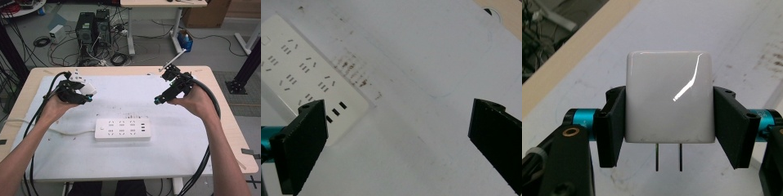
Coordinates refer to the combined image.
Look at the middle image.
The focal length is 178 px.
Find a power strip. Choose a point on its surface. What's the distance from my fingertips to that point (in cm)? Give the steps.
Where the fingertips would meet: pixel (393, 108), depth ≈ 11.2 cm
Power strip: pixel (293, 73), depth ≈ 26.2 cm
Ahead = object depth - fingertip depth = 26.2 - 11.2 = 15.0 cm
Right of the fingertips ≈ -13.5 cm
Down from the fingertips ≈ -4.2 cm
Distance = √(ahead² + right² + down²) = √(15.0² + (-13.5)² + (-4.2)²) = 20.6 cm
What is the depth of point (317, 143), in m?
0.089
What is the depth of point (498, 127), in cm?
8.0
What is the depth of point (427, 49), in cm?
31.0
